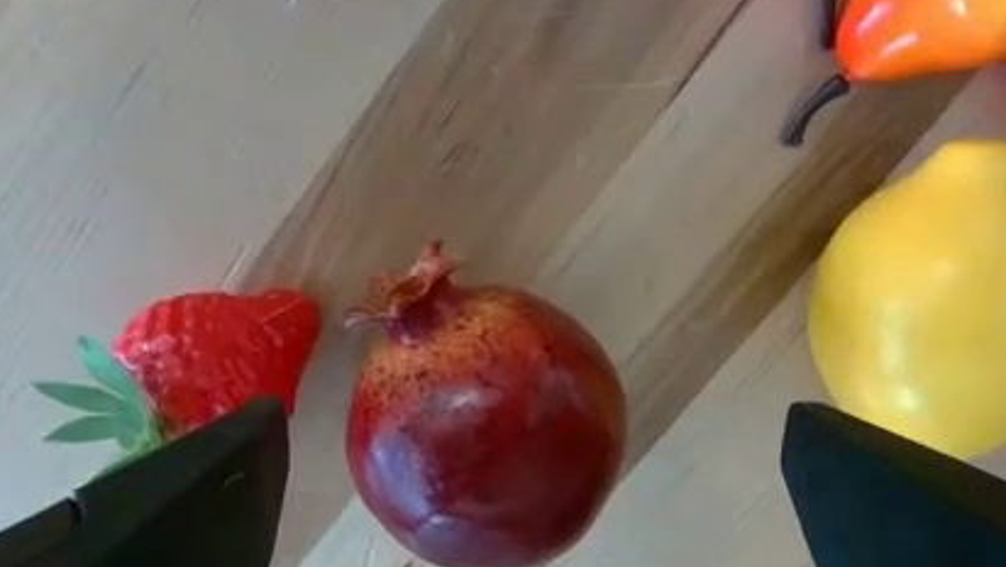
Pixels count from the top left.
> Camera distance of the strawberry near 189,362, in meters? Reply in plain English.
Along the camera's viewing axis, the strawberry near 189,362 is 0.126 meters out.
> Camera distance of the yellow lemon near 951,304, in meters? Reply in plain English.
Along the camera's viewing axis, the yellow lemon near 951,304 is 0.124 meters out.
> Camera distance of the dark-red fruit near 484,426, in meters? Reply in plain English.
Along the camera's viewing axis, the dark-red fruit near 484,426 is 0.117 meters out.
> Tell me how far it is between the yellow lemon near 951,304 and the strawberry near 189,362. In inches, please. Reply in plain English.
From the yellow lemon near 951,304 to the strawberry near 189,362 it is 4.8 inches.
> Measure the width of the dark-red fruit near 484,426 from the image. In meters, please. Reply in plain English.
A gripper closing on the dark-red fruit near 484,426 needs an opening of about 0.045 meters.
